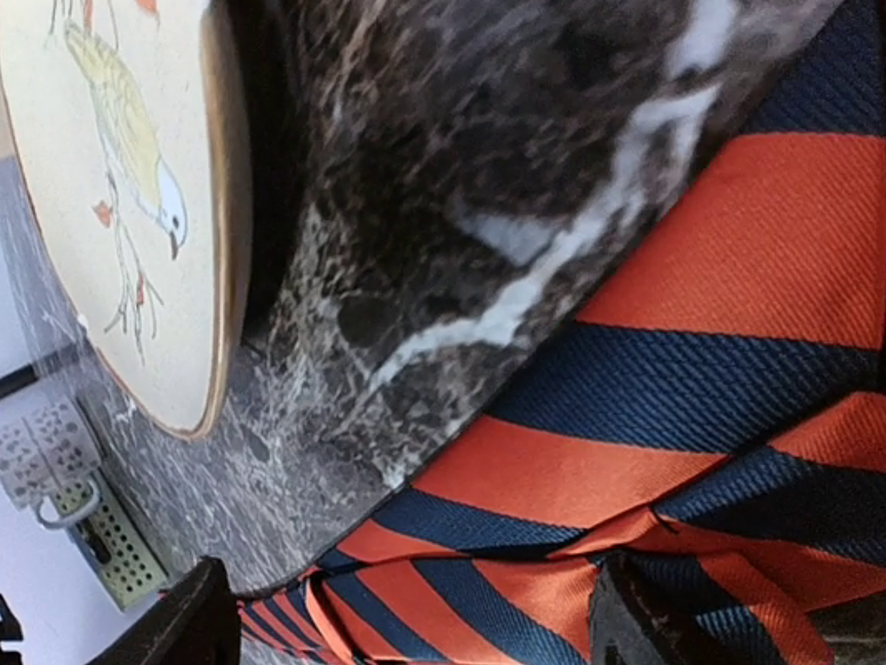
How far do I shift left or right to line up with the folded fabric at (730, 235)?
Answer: Close to 3.8 centimetres right.
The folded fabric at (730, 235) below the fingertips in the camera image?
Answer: No.
